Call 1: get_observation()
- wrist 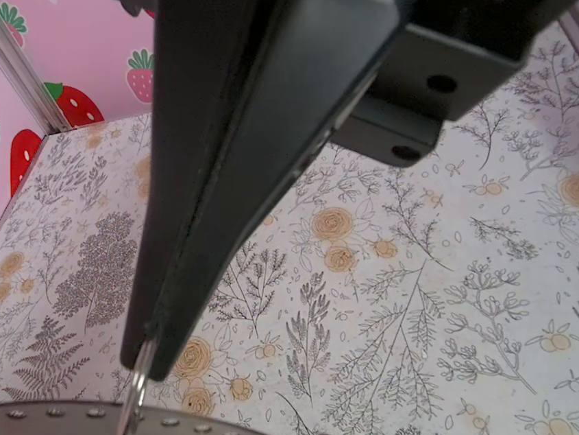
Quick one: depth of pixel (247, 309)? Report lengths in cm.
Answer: 43
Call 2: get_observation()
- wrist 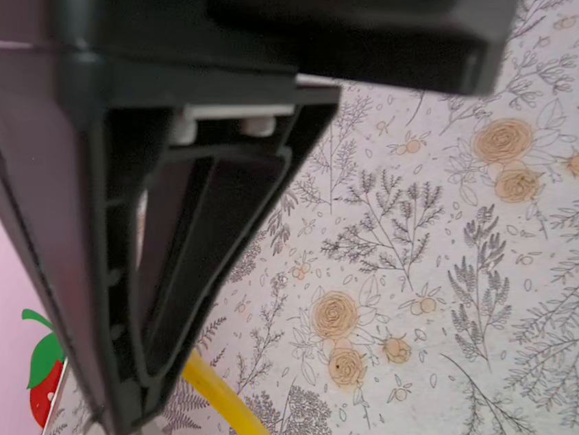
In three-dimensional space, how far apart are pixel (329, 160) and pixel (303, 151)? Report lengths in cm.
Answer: 39
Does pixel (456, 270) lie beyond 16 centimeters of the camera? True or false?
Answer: true
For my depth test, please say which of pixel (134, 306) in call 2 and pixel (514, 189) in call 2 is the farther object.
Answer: pixel (514, 189) in call 2
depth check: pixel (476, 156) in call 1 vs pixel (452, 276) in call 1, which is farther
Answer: pixel (476, 156) in call 1
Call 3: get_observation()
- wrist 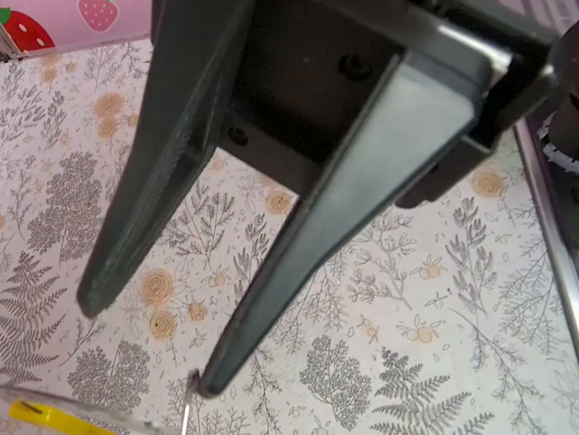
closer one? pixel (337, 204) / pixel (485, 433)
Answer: pixel (337, 204)
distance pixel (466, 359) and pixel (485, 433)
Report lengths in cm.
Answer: 5
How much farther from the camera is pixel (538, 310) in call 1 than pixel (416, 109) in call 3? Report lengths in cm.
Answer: 28
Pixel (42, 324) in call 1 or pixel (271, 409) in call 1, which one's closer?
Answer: pixel (271, 409) in call 1
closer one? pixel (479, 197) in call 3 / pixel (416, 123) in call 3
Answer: pixel (416, 123) in call 3
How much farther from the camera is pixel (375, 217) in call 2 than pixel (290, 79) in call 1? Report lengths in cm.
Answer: 35
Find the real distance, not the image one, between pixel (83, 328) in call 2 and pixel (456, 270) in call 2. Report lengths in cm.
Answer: 34
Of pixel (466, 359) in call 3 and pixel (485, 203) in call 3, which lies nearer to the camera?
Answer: pixel (466, 359) in call 3
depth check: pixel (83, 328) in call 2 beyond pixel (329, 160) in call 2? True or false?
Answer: false
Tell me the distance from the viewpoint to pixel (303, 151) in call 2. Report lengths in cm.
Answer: 10
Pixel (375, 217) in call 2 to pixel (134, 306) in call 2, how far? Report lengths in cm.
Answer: 37
